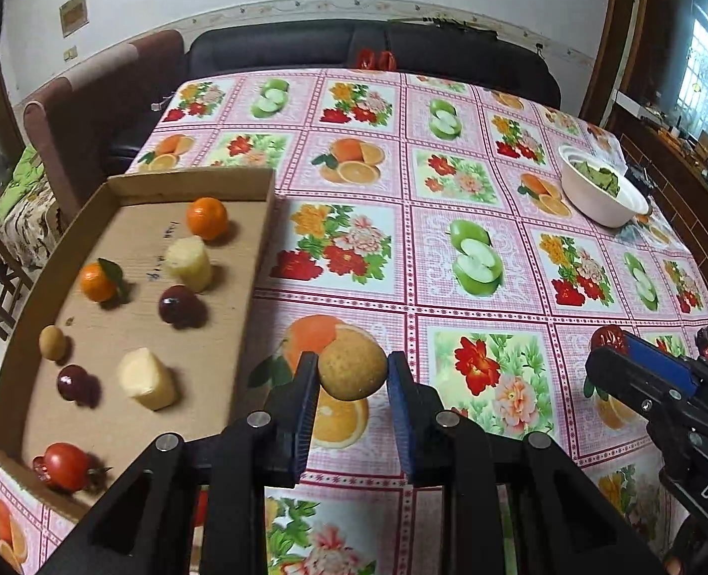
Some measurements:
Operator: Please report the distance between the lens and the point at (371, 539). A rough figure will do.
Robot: About 13 cm.
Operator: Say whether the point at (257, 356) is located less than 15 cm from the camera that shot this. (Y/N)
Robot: N.
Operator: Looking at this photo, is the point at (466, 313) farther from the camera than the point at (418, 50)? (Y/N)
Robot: N.
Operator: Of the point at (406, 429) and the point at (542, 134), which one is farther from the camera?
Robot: The point at (542, 134).
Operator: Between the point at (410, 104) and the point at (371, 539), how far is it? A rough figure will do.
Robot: About 48 cm.
